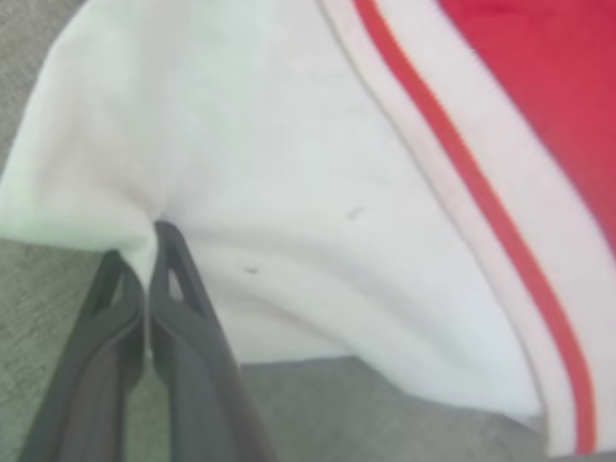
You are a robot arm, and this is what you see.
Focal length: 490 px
[request] what is distance of pixel (142, 171) to the camera
Use a full sentence.
[reply] Pixel (142, 171) lies at roughly 0.091 meters from the camera.
[request] How far from the camera would you say pixel (353, 125) is? Use a full sentence.
[reply] The scene depth at pixel (353, 125) is 0.110 meters.
[request] Say how far pixel (311, 142) is from pixel (353, 125). Use a full sentence.
[reply] The 3D distance between pixel (311, 142) and pixel (353, 125) comes to 0.010 meters.
[request] Tell me the distance between the camera and pixel (311, 142). Use a full sentence.
[reply] Measured from the camera, pixel (311, 142) is 0.107 meters away.
